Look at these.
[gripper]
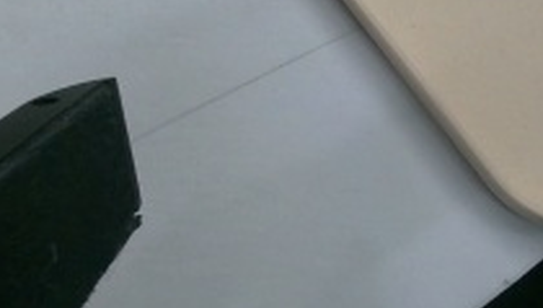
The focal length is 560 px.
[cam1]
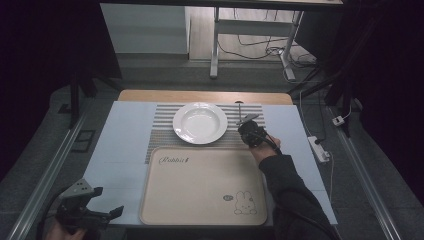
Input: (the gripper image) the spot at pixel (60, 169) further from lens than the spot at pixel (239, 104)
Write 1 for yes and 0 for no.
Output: 0
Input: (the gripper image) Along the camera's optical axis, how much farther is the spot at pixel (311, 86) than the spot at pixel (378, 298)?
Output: 3.0 centimeters.
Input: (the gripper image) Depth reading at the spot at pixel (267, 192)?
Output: 18.4 centimeters.
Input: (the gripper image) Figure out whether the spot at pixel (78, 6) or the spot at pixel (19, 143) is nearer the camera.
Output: The spot at pixel (19, 143).
